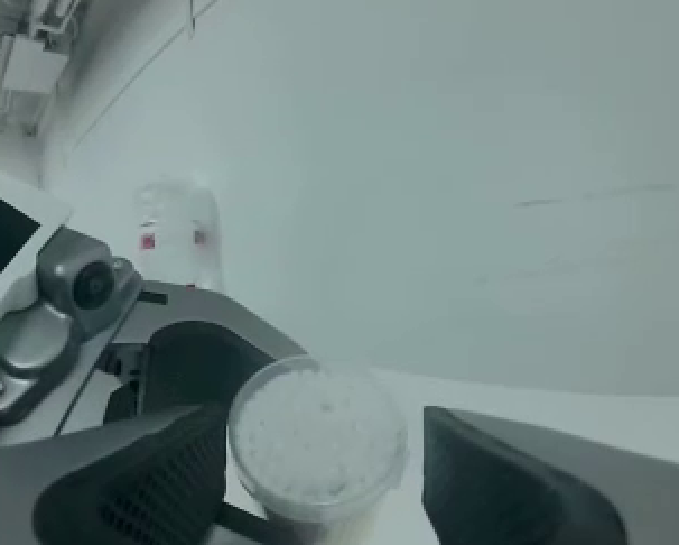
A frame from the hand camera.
Distance from camera to the spot at <339, 164>: does it exceed 500 millimeters? (yes/no) Answer: yes
Tell me: the spot at <628, 259> or the spot at <140, 368>, which is nearer the camera? Answer: the spot at <140, 368>
Which is the more faraway one, the spot at <153, 229> or the spot at <308, 167>? Answer: the spot at <153, 229>
Tell me the depth offset from the spot at <95, 328> to the spot at <352, 173>. Answer: 802 millimeters
